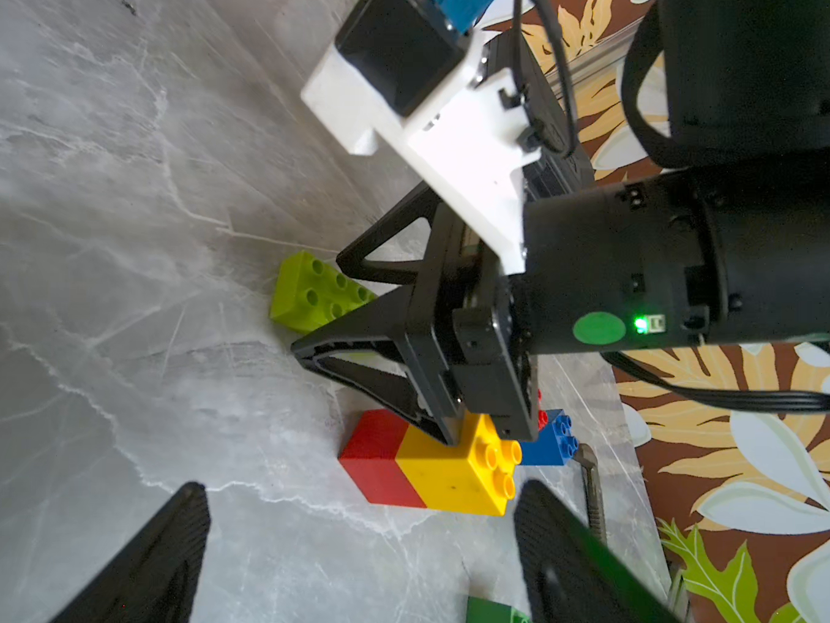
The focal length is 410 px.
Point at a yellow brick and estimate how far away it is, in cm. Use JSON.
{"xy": [459, 478], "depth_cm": 16.9}
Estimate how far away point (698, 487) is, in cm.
58.6
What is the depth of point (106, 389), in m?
0.147
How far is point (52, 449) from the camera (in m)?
0.132
